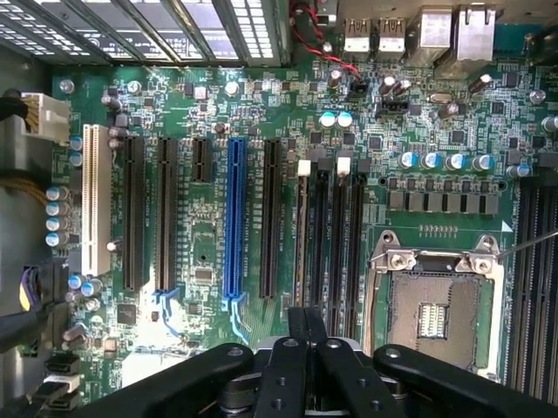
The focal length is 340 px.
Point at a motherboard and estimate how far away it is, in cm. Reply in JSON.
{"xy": [242, 195], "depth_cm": 19.6}
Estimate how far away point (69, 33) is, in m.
0.164
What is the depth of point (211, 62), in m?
0.194
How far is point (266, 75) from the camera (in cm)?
19.7
